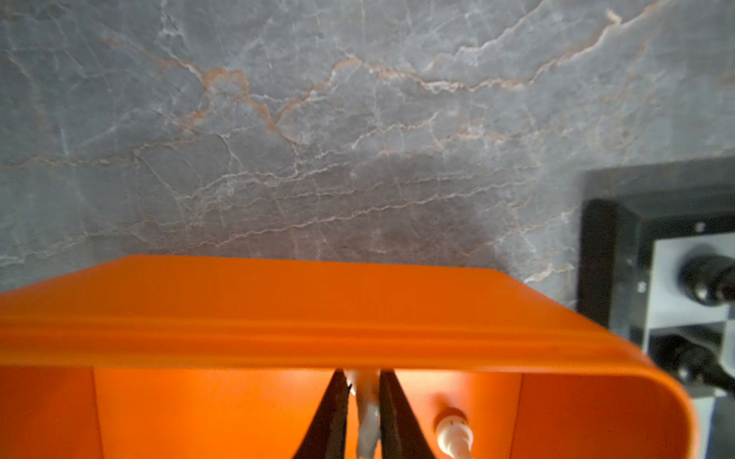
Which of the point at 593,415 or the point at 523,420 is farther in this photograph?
the point at 523,420

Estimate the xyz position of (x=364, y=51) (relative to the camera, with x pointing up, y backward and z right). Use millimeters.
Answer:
(63, -95, 0)

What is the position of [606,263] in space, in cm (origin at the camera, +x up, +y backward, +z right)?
(-1.1, -10.0, 9.4)

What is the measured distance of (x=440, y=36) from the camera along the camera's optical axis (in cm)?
9.5

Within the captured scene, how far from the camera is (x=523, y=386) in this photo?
11.3cm

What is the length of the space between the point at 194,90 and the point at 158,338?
0.274 feet

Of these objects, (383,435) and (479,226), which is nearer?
(383,435)

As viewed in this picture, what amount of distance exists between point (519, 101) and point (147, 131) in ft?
0.466

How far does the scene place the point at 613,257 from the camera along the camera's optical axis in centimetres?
9.7

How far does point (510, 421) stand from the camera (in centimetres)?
11.7

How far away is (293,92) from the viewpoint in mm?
96

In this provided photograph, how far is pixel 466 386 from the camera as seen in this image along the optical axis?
11.3cm

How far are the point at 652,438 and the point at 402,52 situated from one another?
12.7 centimetres

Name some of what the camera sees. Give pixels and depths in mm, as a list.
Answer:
- orange tray (278, 318): 60 mm

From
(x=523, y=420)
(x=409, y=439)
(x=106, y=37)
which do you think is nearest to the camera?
(x=409, y=439)

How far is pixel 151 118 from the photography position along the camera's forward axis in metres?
0.095

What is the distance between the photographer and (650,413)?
0.062 meters

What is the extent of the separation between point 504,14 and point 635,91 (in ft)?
0.196
